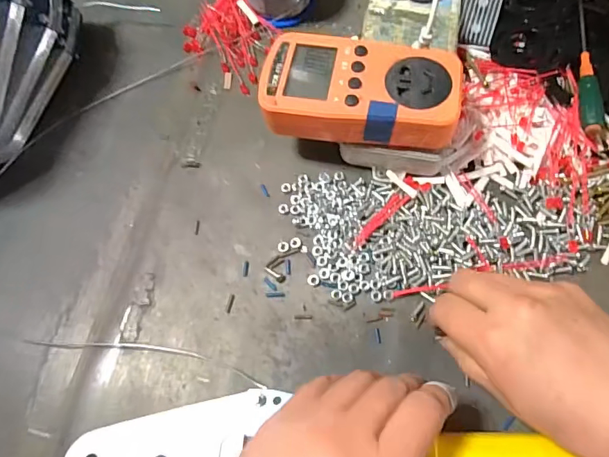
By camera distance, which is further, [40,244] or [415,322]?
[40,244]

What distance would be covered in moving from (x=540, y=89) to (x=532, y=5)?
0.299 ft

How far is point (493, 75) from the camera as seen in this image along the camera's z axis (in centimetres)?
33.4

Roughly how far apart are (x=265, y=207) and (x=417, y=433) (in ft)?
0.592

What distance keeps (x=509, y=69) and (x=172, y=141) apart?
0.882ft

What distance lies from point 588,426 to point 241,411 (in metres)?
0.168

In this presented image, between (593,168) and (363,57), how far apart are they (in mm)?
189

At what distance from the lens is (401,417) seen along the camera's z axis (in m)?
0.198

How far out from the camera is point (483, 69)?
0.337 metres

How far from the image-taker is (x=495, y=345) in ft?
0.679

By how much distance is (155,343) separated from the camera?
29.5 centimetres

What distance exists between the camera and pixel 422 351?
280mm

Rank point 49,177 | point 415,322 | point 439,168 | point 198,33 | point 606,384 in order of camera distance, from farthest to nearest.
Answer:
point 198,33 → point 49,177 → point 439,168 → point 415,322 → point 606,384

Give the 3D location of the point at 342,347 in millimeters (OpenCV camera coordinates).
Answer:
(25, 72, 284)

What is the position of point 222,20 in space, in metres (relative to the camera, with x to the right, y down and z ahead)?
(-0.068, -0.177, 0.379)

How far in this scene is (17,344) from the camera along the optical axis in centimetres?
30.4

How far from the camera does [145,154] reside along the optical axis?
1.135ft

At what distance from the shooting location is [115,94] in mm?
372

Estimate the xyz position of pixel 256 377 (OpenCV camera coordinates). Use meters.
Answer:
(-0.027, 0.087, 0.282)

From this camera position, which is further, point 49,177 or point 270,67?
point 49,177

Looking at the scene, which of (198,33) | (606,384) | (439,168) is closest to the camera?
(606,384)

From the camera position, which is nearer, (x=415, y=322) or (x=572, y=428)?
(x=572, y=428)

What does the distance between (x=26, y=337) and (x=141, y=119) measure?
16.3cm
